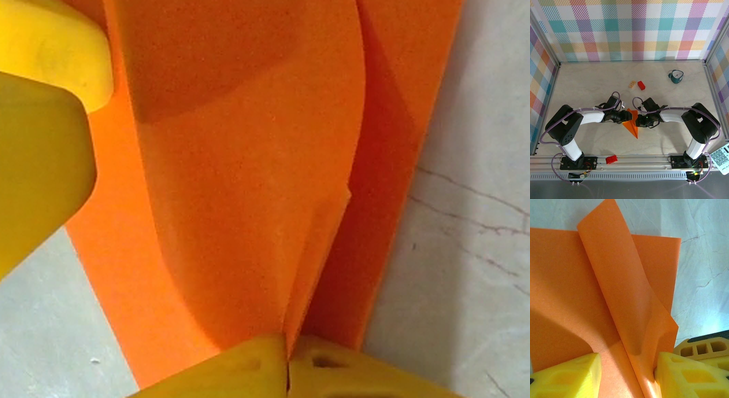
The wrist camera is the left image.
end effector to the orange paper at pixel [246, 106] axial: 0.3 inches
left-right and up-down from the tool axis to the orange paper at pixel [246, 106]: left: 0.3 inches, up: 1.7 inches
